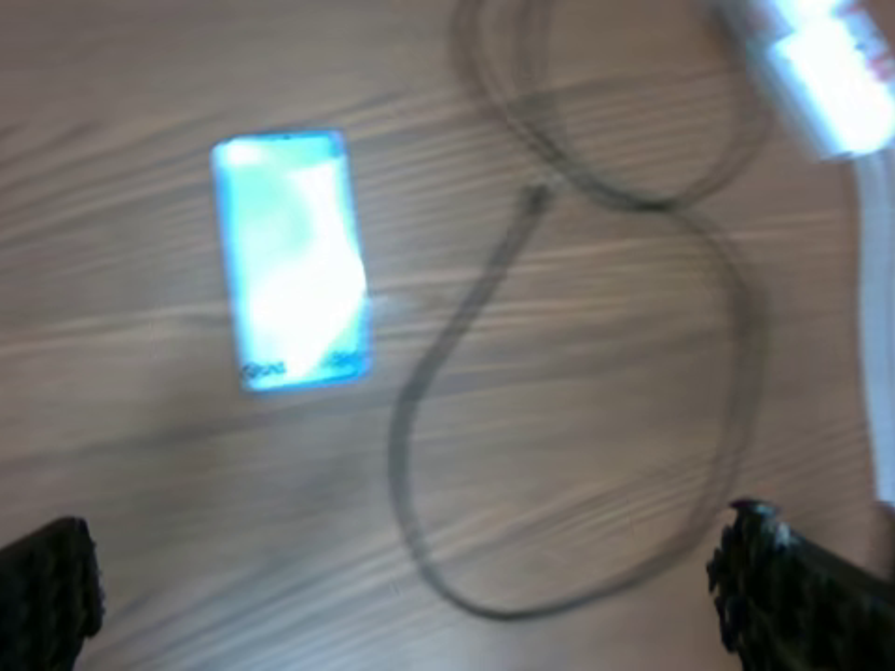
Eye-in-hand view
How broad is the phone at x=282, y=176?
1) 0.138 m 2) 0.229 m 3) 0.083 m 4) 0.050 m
3) 0.083 m
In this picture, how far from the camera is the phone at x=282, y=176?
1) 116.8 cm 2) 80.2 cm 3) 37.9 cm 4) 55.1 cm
3) 37.9 cm
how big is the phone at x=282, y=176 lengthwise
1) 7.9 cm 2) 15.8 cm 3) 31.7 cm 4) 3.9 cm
2) 15.8 cm
